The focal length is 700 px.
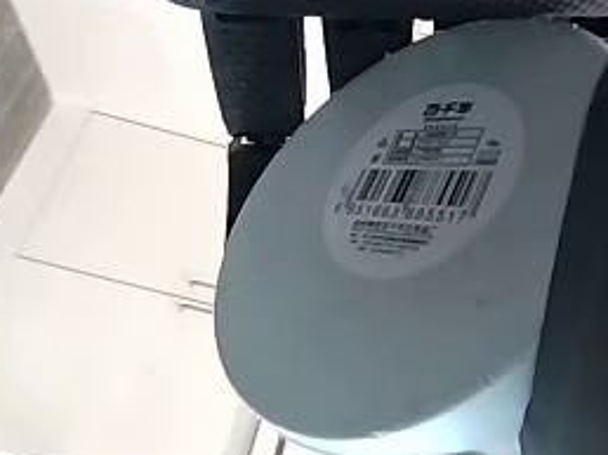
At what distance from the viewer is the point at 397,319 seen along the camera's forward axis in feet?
0.26

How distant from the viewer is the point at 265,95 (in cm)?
13.4

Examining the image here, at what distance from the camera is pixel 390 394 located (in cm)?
7.6

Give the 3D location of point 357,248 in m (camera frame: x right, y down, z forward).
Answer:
(0.007, 0.003, 0.091)

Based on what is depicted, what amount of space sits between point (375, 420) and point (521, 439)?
1.6 cm

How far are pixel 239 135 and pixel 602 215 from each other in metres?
0.10

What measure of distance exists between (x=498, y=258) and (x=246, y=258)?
1.66 inches

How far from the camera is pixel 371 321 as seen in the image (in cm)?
8.3

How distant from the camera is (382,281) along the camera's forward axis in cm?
8.5

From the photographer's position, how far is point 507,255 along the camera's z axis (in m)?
0.07

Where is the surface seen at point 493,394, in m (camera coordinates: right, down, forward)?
(0.019, 0.017, 0.068)

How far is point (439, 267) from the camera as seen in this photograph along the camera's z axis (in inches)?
3.15

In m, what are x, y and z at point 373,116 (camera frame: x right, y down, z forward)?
(0.011, -0.016, 0.103)

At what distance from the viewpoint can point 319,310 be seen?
0.296 ft

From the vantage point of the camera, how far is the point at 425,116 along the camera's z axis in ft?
0.31
